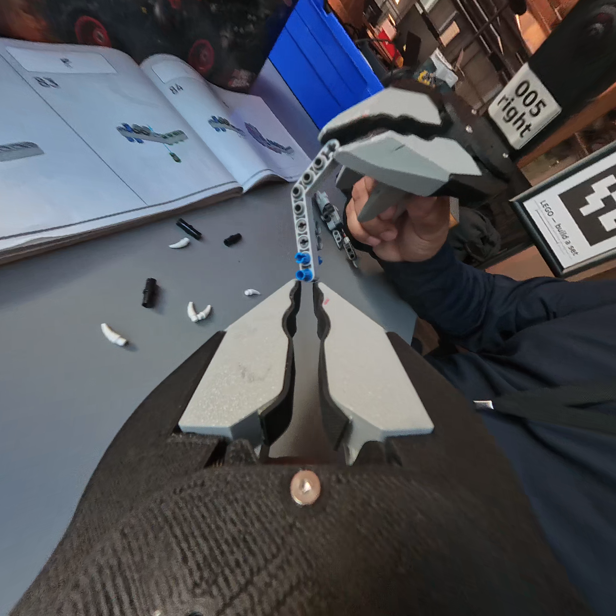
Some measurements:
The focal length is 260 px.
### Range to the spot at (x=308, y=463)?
16 cm.

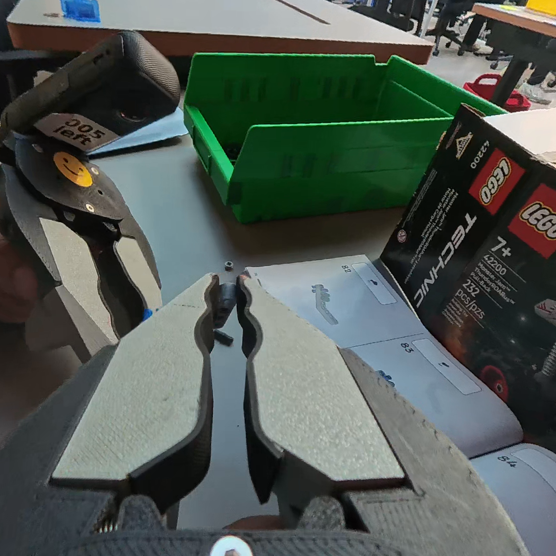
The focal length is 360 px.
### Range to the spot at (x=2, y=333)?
23 cm.

